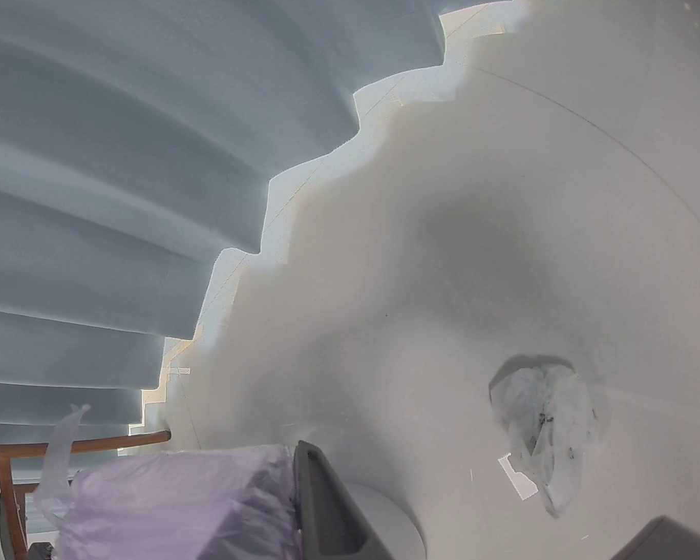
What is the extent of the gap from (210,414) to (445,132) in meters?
0.60

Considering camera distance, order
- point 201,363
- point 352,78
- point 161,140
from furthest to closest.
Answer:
point 201,363 → point 352,78 → point 161,140

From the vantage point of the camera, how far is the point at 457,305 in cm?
27.6

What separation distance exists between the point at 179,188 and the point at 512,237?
14.96 inches

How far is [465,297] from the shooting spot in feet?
0.90

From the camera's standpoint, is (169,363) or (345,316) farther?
(169,363)

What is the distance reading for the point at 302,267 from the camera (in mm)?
393

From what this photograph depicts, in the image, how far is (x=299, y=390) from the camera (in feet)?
1.11

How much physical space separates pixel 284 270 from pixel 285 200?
0.13m

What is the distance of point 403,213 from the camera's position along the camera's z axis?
1.100 ft

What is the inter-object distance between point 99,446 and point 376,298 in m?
0.63

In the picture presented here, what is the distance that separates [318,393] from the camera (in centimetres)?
32.4

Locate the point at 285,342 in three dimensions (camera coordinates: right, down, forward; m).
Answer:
(-0.092, 0.090, 0.372)

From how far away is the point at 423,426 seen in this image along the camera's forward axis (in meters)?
0.25

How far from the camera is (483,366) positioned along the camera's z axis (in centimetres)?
24.6

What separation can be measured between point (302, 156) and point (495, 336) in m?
0.35

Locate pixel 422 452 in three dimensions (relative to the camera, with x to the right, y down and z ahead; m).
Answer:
(0.083, 0.176, 0.245)

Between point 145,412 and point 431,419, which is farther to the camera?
point 145,412

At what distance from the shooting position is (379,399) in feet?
0.93

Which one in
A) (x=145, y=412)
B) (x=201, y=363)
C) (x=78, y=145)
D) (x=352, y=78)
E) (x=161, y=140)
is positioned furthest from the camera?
(x=145, y=412)

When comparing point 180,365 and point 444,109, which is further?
point 180,365

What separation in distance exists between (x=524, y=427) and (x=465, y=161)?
29.1cm

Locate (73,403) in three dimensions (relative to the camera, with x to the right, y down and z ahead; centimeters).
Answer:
(-62.5, 26.6, 35.8)
